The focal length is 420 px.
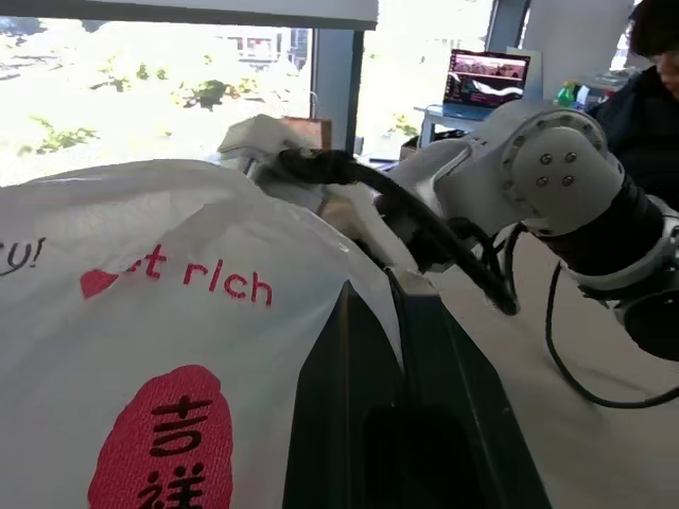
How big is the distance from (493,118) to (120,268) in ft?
0.693

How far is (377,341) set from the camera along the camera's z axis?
0.071 m

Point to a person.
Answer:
(654, 74)

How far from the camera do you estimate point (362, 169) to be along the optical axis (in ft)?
0.593

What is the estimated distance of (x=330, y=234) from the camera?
10.9 centimetres

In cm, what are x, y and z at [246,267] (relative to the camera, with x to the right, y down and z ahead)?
(-2.4, 0.3, 10.7)

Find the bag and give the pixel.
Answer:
(159,319)

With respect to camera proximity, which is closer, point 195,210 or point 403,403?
point 403,403

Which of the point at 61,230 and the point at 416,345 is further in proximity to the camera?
the point at 61,230

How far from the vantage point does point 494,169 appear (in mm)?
219

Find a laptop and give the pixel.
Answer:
[487,79]

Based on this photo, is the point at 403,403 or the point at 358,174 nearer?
the point at 403,403

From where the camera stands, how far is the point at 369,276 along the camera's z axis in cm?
9.4

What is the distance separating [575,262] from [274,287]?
0.219 meters

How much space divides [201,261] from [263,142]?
0.268ft

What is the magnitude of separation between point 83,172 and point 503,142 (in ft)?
0.619

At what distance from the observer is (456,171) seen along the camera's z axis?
0.220 m

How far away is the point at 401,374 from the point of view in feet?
0.215

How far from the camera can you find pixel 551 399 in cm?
30.8

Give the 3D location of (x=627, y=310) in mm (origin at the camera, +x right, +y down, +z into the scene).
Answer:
(178, 33, 254)
